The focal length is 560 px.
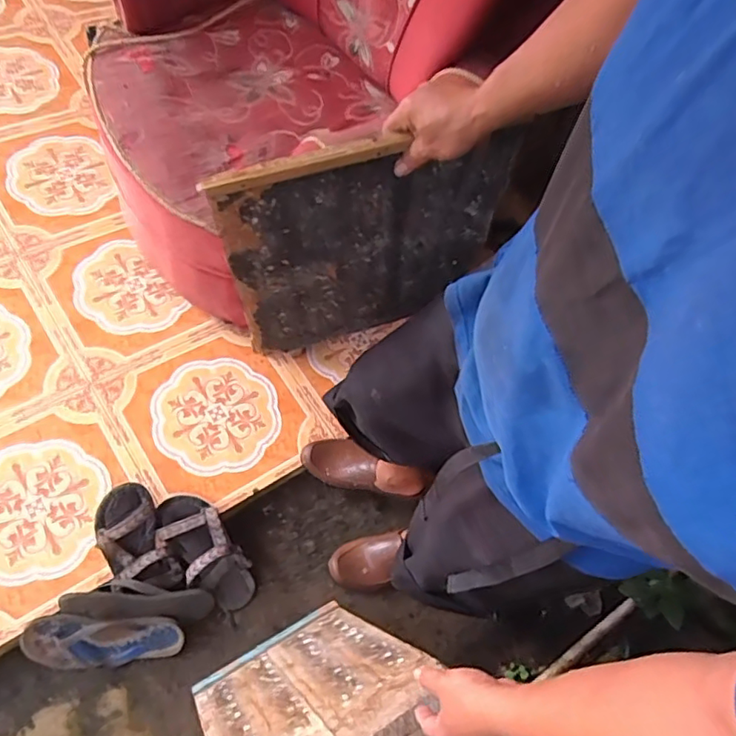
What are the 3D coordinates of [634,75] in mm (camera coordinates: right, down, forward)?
(120, -131, 264)

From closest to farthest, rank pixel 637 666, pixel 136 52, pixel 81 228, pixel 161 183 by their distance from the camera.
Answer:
1. pixel 637 666
2. pixel 161 183
3. pixel 136 52
4. pixel 81 228

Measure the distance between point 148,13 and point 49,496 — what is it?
994mm

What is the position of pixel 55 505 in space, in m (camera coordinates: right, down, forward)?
(-0.627, 0.275, 1.099)

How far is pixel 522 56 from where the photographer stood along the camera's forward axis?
530 mm

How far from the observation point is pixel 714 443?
229mm

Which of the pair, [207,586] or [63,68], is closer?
[207,586]

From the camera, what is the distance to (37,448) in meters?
1.14

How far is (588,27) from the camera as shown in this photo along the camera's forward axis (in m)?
0.47

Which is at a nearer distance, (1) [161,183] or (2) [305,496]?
(1) [161,183]

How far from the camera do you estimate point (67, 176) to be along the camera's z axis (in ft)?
4.80

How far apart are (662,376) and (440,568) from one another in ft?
1.89

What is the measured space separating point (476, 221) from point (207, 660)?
95.5 cm

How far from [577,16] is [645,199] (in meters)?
0.31

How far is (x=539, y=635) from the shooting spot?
3.942 ft

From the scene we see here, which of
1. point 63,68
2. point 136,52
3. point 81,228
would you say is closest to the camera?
point 136,52

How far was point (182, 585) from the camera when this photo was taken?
1105 mm

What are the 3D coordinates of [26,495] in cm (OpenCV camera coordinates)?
(-68.4, 25.6, 109.7)

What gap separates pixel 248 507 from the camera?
122.6 centimetres

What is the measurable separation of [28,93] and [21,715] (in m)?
1.53

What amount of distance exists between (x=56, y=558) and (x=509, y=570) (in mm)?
878

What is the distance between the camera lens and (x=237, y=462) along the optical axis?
1.22m

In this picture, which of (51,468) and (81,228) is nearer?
(51,468)
